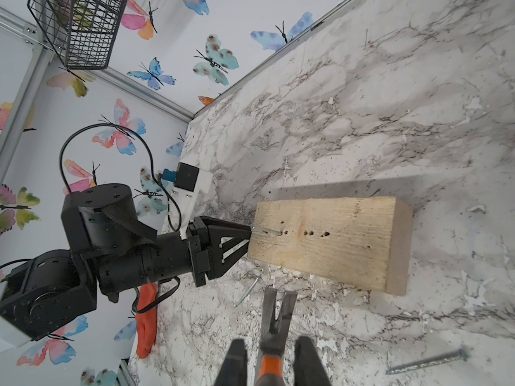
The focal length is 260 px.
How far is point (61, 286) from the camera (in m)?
0.273
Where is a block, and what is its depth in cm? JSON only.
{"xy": [332, 243], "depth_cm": 25.8}
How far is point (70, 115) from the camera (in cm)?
70.8
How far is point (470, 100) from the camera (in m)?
0.239
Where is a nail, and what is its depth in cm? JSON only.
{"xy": [268, 231], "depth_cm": 33.9}
